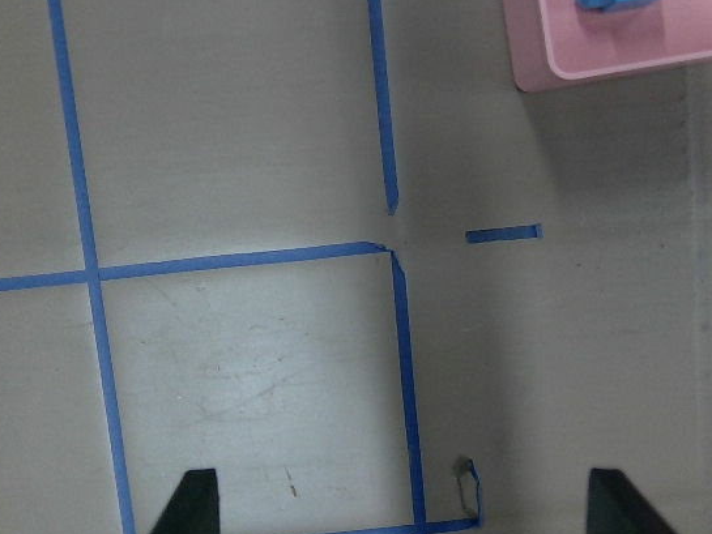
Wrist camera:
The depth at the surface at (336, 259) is 18.9 in.
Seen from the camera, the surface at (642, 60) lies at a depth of 18.3 in.
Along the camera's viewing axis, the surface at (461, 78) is 18.3 in out.
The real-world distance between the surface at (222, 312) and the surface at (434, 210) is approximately 7.3 in.
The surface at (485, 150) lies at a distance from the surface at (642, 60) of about 5.4 in.
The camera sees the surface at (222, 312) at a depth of 19.0 in.
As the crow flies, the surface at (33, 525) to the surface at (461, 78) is 19.6 in.
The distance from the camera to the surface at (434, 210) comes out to 18.8 in.
